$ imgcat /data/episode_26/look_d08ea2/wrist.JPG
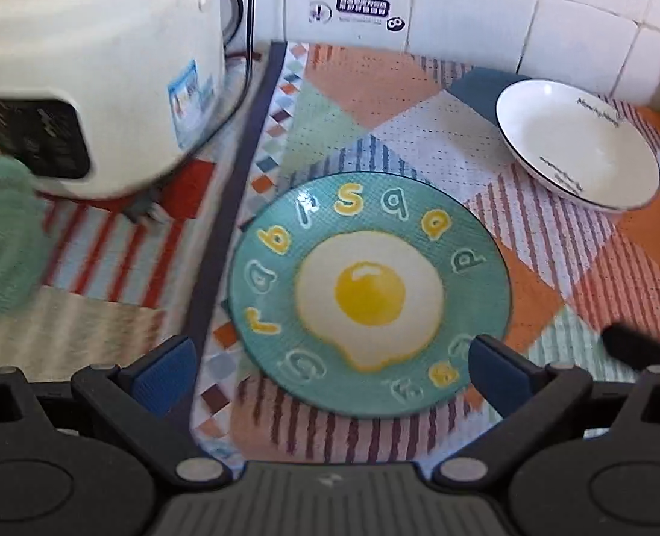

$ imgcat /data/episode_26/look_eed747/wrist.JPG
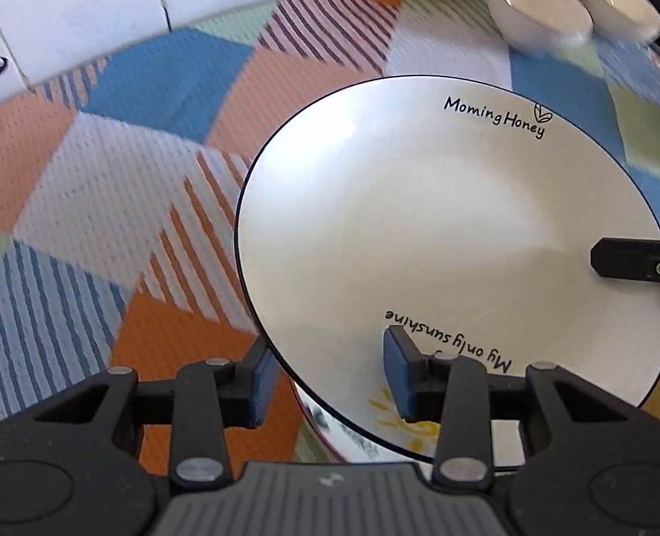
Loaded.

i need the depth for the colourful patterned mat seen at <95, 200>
About 11.7 inches

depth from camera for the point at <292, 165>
About 7.0 inches

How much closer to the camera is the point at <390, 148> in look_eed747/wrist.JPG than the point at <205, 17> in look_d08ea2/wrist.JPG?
5.3 inches

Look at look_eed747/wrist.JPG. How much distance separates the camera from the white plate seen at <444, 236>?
About 7.3 inches

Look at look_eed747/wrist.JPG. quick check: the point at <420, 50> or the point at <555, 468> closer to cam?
The point at <555, 468>

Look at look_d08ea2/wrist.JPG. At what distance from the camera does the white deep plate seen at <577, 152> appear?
About 16.7 inches

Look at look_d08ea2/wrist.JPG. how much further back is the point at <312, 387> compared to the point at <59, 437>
About 8.4 inches

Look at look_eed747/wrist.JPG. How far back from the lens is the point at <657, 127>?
About 15.0 inches

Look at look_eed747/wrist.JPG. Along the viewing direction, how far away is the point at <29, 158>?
About 12.0 inches

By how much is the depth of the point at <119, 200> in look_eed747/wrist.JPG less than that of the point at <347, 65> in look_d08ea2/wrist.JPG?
7.4 inches

